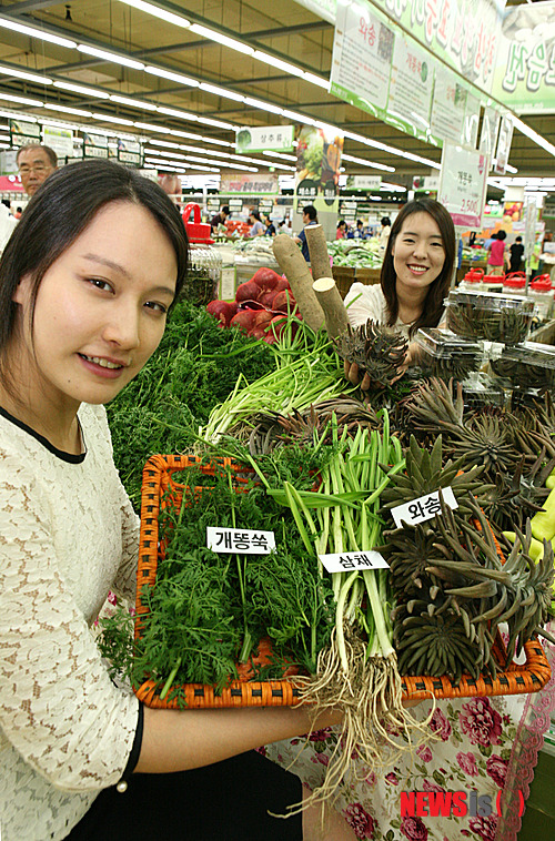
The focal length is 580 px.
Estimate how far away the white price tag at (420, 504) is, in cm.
104.6
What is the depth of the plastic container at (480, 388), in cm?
159.5
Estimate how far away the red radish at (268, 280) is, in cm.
243.0
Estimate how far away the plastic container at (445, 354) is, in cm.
163.4
